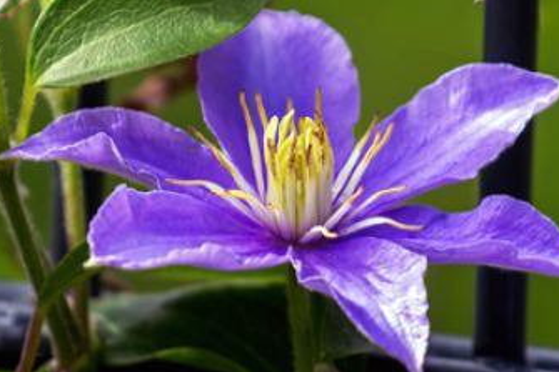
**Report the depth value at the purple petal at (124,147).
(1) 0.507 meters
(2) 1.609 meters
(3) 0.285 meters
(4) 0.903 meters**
(1)

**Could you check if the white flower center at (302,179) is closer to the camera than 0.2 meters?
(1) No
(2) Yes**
(1)

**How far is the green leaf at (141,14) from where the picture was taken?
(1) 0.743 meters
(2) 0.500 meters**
(2)

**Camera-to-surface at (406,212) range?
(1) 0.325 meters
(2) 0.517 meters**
(2)

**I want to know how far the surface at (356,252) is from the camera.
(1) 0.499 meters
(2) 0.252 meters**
(1)

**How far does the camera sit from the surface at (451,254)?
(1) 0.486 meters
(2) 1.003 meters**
(1)

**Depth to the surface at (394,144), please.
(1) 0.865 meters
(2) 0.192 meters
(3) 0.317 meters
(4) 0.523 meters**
(4)

